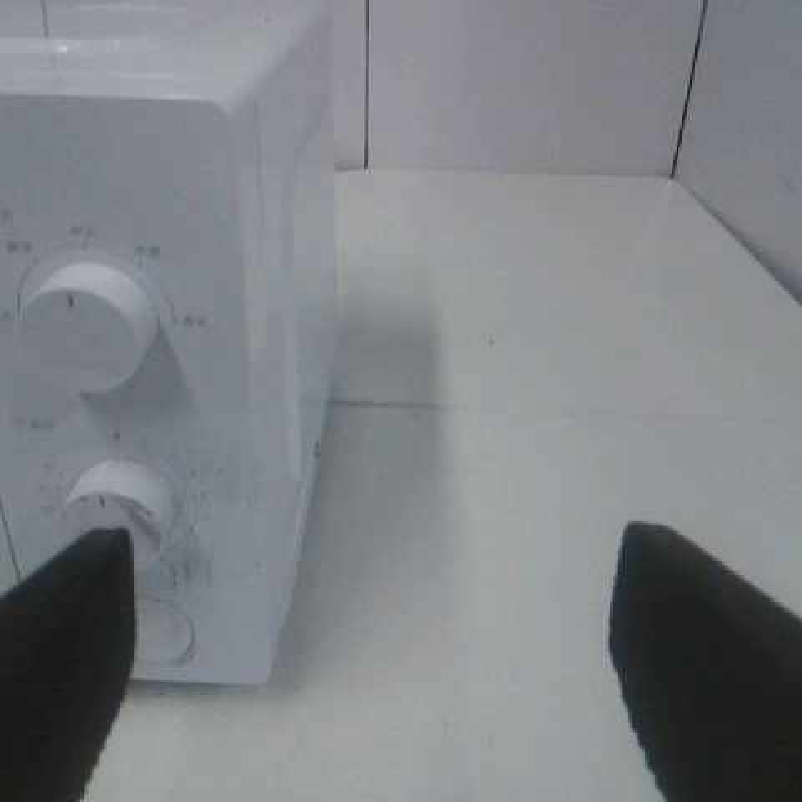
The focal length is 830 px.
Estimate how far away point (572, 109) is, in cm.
102.6
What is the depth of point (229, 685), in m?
0.361
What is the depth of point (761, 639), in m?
0.086
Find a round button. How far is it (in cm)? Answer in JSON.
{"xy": [91, 321], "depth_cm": 24.3}
